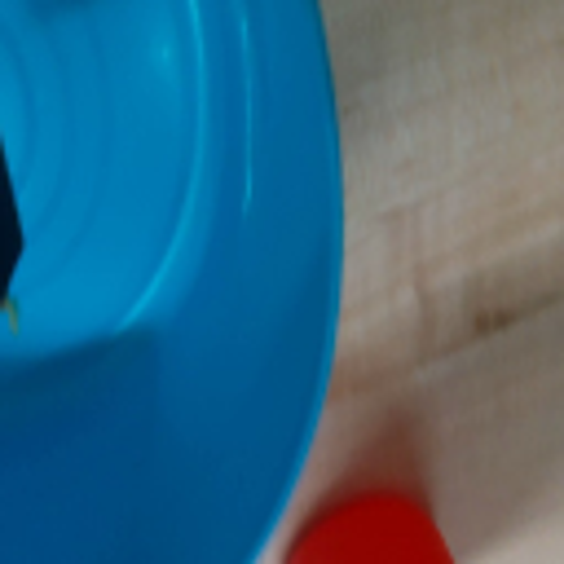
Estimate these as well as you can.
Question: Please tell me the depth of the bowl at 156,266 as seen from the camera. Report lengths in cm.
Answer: 12.2 centimetres

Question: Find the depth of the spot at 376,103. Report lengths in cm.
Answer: 11.7 centimetres

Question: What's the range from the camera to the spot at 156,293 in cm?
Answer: 12.3 centimetres

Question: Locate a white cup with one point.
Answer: I'd need a view that shows the white cup, and this one doesn't.

